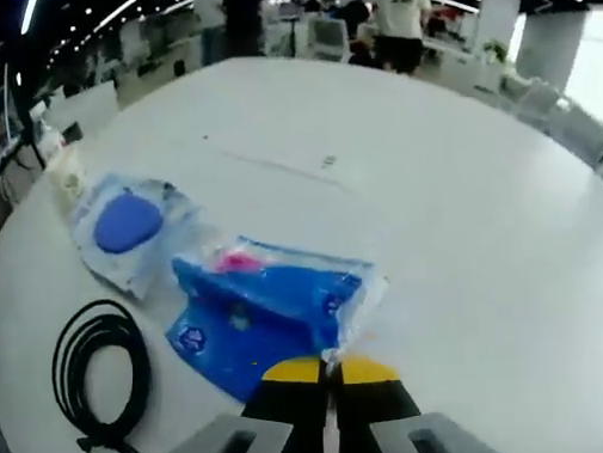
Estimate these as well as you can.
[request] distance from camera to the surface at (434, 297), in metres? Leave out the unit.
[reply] 0.169
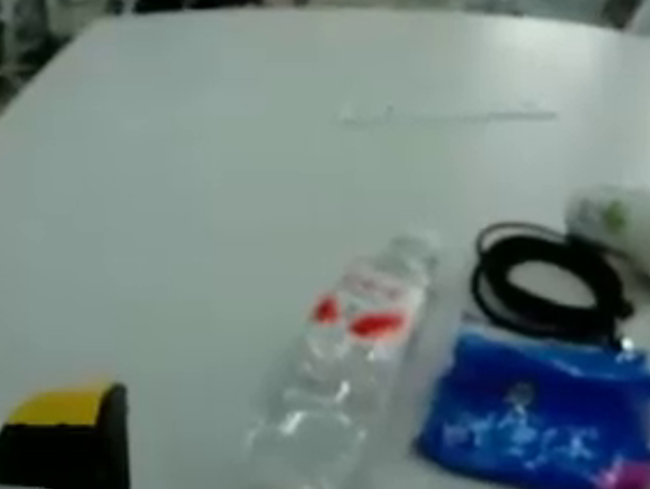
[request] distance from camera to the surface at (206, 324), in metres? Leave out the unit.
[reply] 0.291
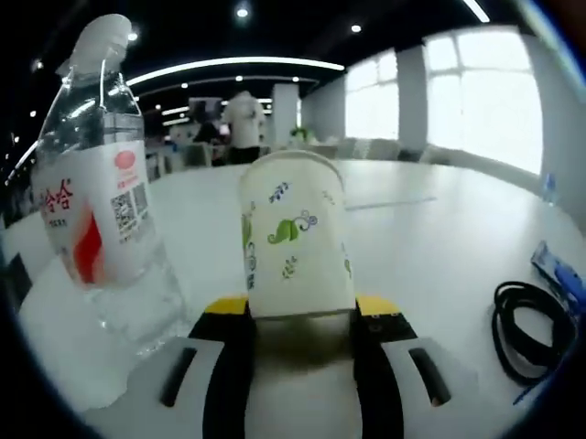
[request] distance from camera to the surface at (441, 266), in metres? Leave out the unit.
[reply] 0.144
